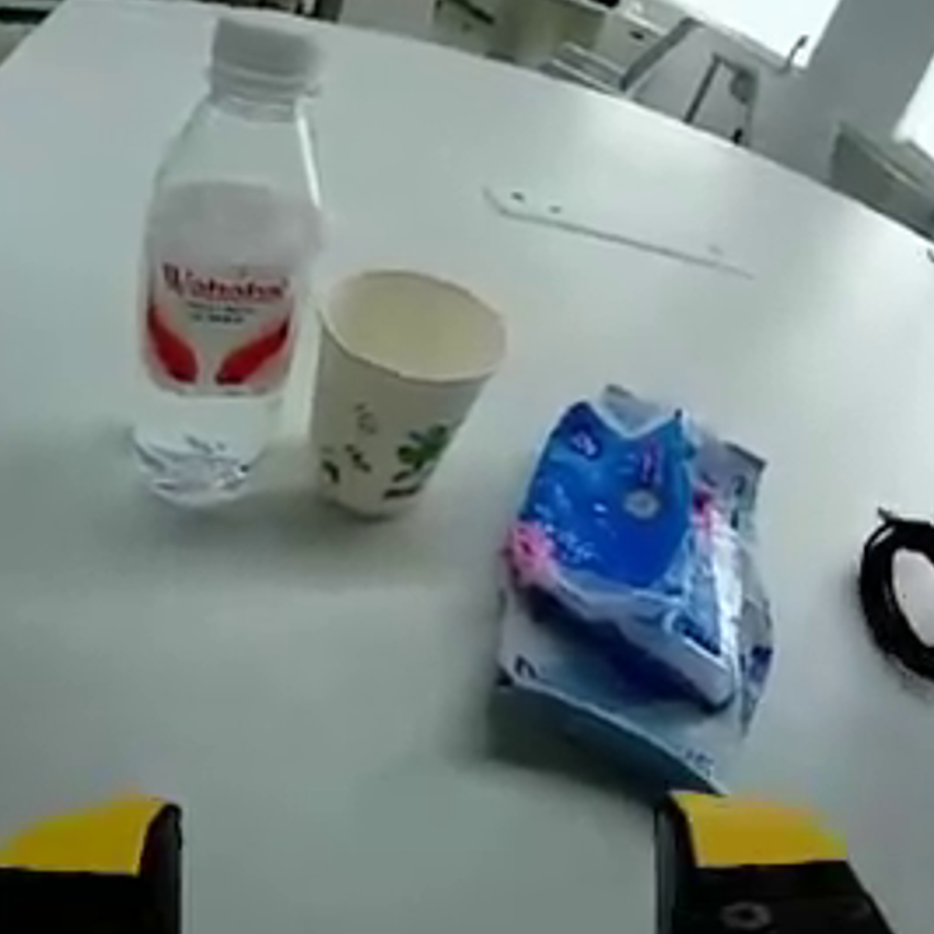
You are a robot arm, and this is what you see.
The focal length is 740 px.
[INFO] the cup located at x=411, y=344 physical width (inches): 2.2
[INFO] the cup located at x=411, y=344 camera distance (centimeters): 29.1
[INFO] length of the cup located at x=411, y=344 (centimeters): 9.5
